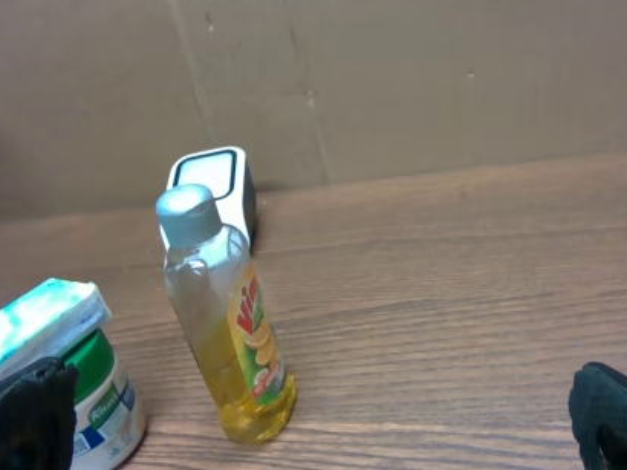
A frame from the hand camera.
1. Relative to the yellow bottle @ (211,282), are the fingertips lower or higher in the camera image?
The fingertips are lower in the camera image.
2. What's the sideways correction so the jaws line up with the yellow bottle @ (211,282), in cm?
My estimate is 6.8 cm to the left.
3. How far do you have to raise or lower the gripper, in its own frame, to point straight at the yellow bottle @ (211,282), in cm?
Shift 7.9 cm down.
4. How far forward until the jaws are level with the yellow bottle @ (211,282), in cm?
15.5 cm along the approach axis.
